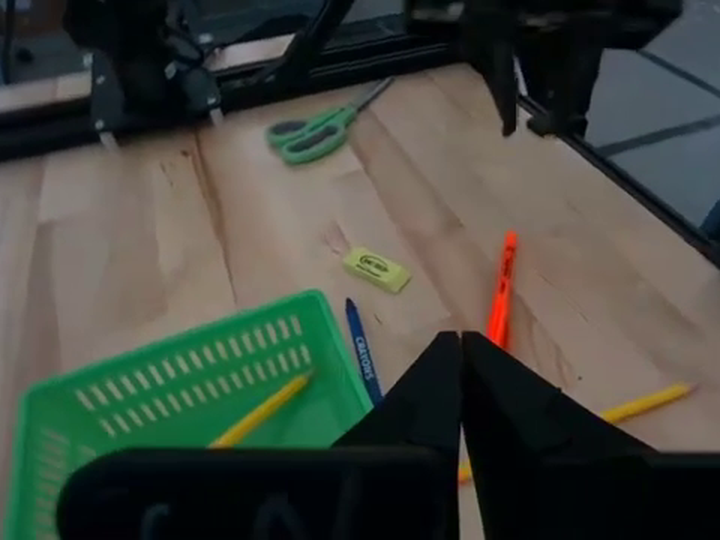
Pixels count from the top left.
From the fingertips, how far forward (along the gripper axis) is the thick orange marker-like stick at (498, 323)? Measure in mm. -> 197
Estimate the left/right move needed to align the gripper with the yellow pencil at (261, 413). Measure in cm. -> left 9.9
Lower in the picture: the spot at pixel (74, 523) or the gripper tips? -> The spot at pixel (74, 523)
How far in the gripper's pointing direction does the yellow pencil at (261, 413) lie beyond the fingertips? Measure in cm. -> 12.7
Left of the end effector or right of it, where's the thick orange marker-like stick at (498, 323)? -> right
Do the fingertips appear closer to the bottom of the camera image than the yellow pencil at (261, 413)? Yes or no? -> No
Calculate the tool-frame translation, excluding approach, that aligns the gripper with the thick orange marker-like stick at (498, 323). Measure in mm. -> right 39, down 86
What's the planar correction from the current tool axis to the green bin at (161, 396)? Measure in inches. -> left 6.2, down 4.0
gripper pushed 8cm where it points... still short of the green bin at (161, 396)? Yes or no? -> Yes
